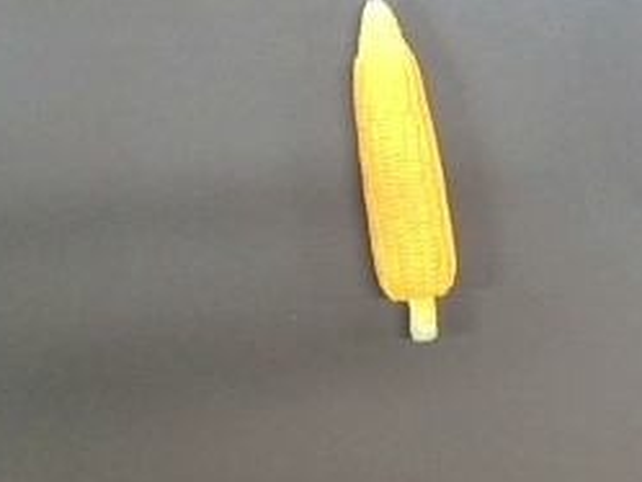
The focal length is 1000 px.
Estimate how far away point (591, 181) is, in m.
0.623
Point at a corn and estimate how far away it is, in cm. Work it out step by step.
Location: (406, 204)
Edges: (362, 176), (438, 163)
Span in pixels = sqrt((438 - 362)^2 + (176 - 163)^2) = 77 px
Actual span ≈ 4.5 cm
Depth = focal length * actual span / span in pixels = 1000 * 4.5 / 77 = 58.4 cm
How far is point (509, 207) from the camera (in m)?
0.625
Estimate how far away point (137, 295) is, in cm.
63.7
